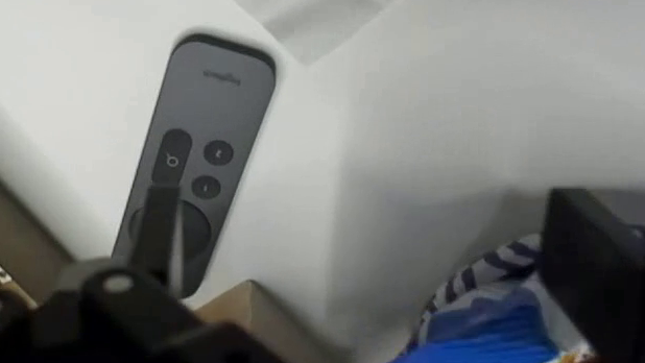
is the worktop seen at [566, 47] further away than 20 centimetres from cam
yes

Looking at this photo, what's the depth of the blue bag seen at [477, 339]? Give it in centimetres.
about 30.6 centimetres

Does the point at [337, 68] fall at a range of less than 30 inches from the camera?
yes

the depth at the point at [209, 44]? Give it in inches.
about 12.3 inches

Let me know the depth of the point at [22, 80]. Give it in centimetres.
about 32.0 centimetres

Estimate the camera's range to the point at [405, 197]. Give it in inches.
about 14.7 inches

